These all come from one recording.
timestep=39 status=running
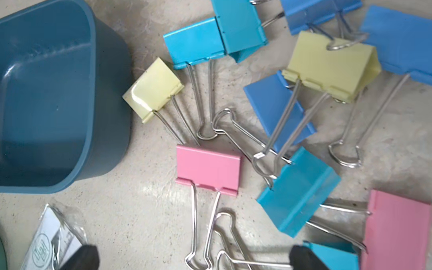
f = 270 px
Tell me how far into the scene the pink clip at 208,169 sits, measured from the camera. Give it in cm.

21.5 cm

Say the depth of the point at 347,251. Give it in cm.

18.7 cm

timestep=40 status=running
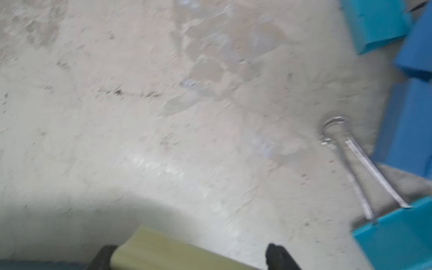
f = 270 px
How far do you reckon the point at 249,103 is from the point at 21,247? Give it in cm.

26.5 cm

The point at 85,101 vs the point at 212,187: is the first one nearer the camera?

No

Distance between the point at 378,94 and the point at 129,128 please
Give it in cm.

19.6 cm

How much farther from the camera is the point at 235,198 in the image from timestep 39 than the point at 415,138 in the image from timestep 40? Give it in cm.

5.3 cm

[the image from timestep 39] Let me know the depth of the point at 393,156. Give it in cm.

19.2 cm

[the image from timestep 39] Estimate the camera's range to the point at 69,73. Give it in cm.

30.6 cm

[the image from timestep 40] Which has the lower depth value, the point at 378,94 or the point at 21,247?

The point at 378,94

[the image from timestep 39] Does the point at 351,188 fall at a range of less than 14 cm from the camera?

No

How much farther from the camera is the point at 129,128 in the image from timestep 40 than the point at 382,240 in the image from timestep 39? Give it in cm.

5.7 cm

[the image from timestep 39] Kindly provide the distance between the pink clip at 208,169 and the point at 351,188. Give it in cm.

10.1 cm

